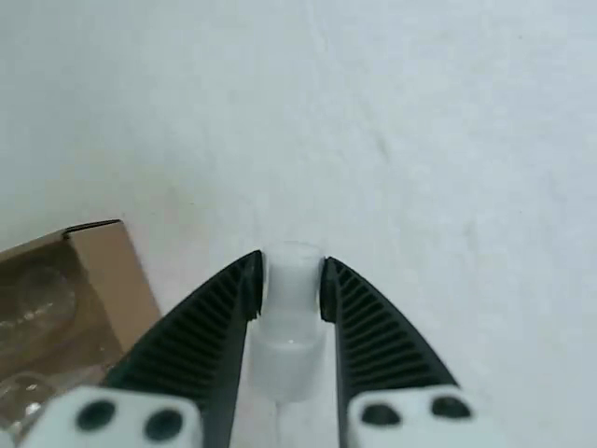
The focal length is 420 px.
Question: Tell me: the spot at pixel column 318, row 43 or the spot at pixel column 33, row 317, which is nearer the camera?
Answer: The spot at pixel column 318, row 43

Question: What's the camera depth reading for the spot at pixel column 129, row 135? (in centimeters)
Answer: 23.6 cm

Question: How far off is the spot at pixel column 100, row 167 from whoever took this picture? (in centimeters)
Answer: 24.1 cm

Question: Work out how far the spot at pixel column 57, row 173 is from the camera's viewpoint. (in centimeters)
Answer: 24.4 cm

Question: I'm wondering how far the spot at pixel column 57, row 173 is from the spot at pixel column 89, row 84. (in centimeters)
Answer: 5.4 cm

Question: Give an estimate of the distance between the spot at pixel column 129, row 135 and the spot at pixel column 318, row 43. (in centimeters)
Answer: 11.4 cm

